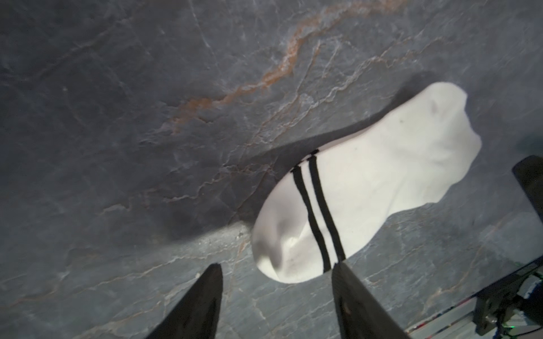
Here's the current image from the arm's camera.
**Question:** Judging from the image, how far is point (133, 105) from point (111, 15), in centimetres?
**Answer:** 3.6 centimetres

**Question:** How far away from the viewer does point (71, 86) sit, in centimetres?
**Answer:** 8.6 centimetres

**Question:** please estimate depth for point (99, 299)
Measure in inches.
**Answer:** 4.3 inches

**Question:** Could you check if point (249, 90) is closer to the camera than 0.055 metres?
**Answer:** No

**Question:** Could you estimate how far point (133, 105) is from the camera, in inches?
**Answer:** 3.7 inches

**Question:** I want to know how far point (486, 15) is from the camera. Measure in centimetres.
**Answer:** 15.1 centimetres

